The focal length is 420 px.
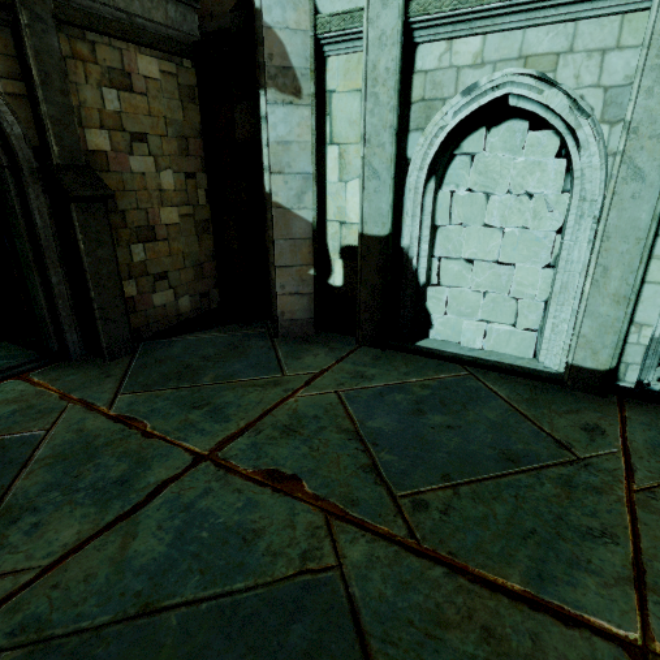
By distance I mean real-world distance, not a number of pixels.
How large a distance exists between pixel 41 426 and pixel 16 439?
0.98 feet

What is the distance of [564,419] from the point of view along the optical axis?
5272 mm

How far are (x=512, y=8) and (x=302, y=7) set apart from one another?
2.98m

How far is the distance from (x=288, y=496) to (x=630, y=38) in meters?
6.40

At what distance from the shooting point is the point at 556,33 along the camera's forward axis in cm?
529

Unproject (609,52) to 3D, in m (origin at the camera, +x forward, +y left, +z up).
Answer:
(5.08, -3.33, 3.28)

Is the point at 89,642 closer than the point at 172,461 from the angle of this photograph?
Yes

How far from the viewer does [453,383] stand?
6.23m

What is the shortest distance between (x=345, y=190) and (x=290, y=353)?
296 cm

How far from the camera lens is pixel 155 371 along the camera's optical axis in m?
6.63

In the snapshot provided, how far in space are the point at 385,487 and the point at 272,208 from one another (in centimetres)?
504

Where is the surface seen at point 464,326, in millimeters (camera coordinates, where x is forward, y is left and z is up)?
(7207, -2328, 51)

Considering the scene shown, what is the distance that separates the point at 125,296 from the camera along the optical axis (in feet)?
24.5

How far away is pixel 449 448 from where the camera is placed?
471cm

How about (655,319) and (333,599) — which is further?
(655,319)

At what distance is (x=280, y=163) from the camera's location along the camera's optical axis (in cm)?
703

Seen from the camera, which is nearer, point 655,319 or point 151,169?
point 655,319

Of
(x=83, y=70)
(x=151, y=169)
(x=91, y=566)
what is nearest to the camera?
(x=91, y=566)

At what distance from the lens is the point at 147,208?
7582 millimetres

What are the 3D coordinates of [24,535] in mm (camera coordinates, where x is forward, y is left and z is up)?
(3556, 2648, -1789)

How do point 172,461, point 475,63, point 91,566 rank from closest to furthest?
point 91,566 → point 172,461 → point 475,63

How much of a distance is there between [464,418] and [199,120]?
7293 mm

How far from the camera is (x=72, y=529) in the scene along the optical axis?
11.9 feet
